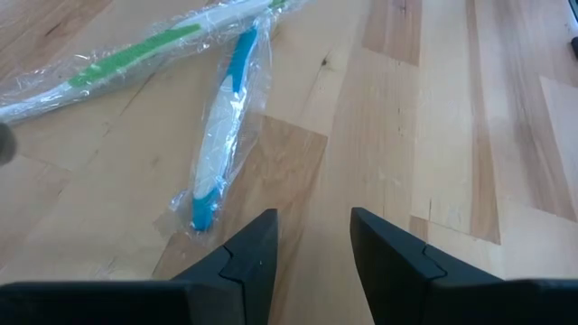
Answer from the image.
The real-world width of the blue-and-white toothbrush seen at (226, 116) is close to 1.4 centimetres.
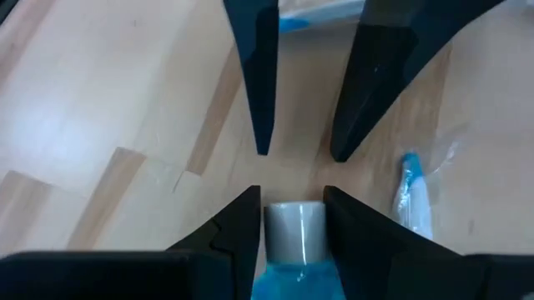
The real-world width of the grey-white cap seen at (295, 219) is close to 2.0 centimetres.
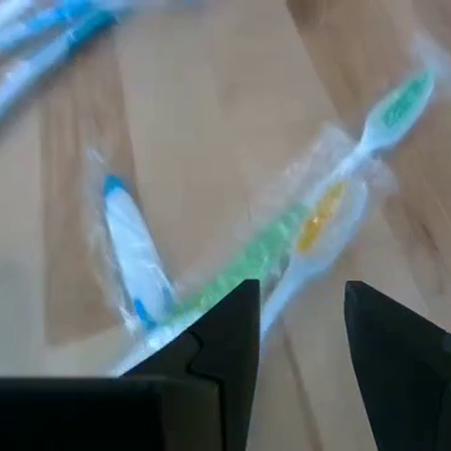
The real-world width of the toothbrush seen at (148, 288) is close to 1.5 centimetres.
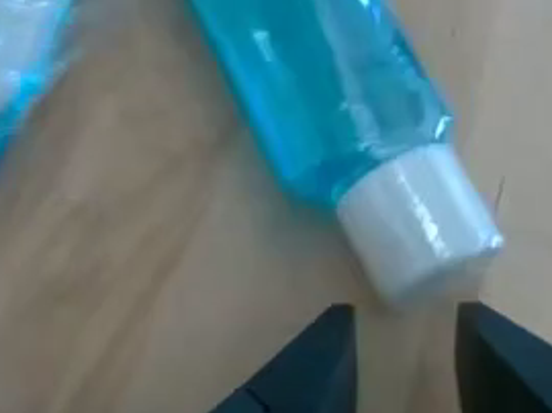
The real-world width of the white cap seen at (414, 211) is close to 2.3 centimetres.
